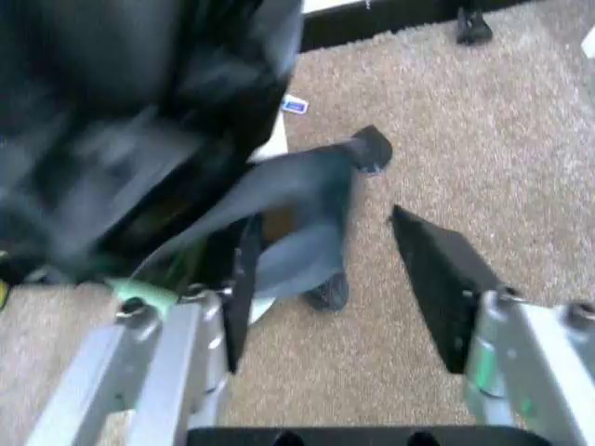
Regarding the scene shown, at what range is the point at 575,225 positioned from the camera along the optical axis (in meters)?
0.346

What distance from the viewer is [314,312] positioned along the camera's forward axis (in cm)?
36.2

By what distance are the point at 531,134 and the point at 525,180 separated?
0.060 metres

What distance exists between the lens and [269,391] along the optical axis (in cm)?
33.6

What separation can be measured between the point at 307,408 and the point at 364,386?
0.209 ft

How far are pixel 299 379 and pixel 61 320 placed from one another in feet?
1.149

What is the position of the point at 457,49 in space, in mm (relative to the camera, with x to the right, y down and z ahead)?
(265, -210, 482)

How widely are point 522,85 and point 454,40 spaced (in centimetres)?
11.8

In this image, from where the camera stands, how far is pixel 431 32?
0.506 m

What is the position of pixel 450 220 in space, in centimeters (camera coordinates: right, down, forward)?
(19.7, -0.3, 37.7)

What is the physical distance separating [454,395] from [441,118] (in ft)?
0.939

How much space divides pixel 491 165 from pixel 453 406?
24.0 centimetres

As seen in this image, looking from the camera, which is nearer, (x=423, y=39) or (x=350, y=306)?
(x=350, y=306)

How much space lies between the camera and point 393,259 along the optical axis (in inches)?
14.59

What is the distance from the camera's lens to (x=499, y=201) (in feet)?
1.228

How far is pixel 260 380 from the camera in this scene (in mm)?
343

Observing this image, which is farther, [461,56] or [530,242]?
[461,56]

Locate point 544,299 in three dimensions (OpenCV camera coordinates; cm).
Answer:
(27.0, 6.1, 32.1)

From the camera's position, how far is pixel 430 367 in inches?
12.41

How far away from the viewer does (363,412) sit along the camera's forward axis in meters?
0.311
